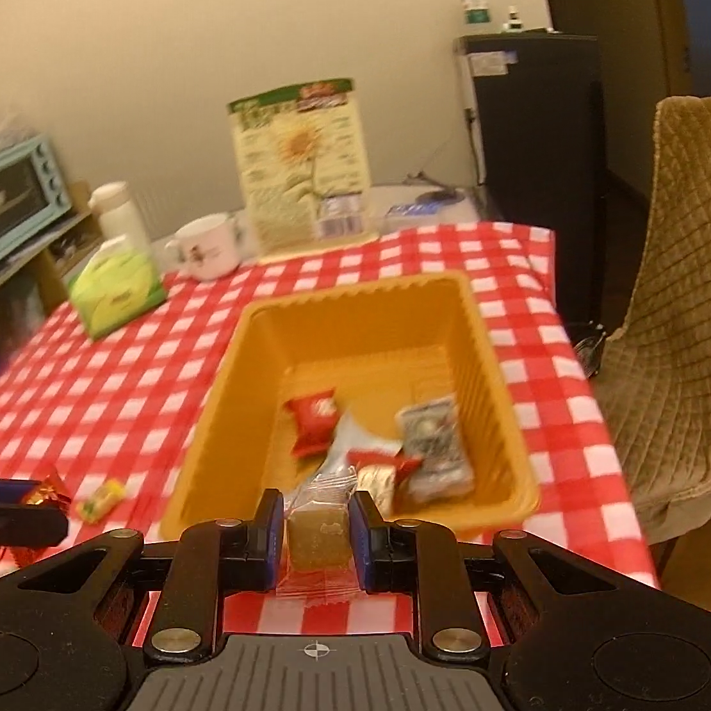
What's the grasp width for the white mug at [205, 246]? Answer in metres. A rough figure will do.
~0.11 metres
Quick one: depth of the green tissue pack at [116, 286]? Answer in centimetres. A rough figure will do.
~65 centimetres
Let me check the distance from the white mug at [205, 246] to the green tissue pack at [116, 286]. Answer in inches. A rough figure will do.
~6 inches
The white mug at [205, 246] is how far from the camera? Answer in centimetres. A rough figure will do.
~68 centimetres
